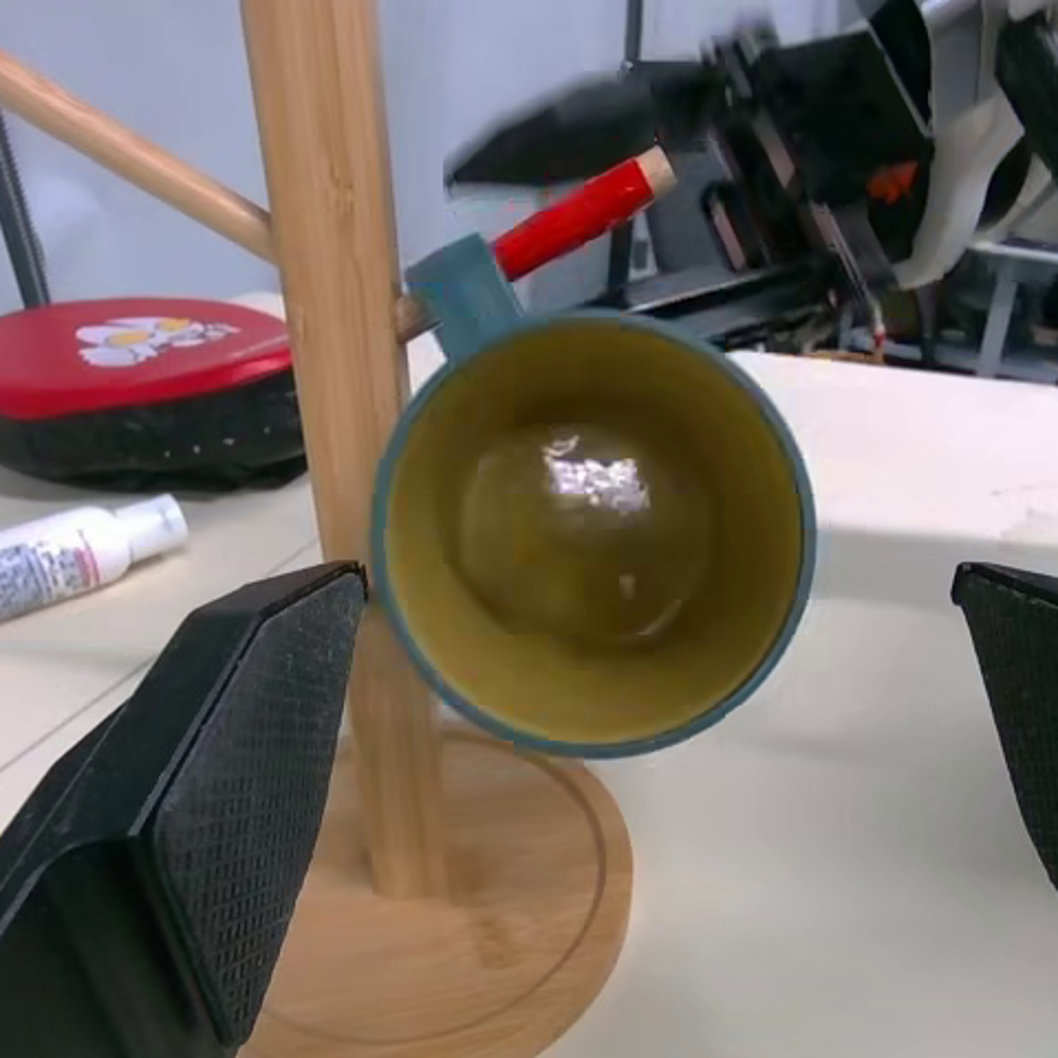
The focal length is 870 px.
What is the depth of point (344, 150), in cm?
16.1
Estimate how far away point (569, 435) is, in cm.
19.8
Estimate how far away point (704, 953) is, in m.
0.242
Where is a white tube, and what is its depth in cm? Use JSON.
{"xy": [12, 578], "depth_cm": 37.4}
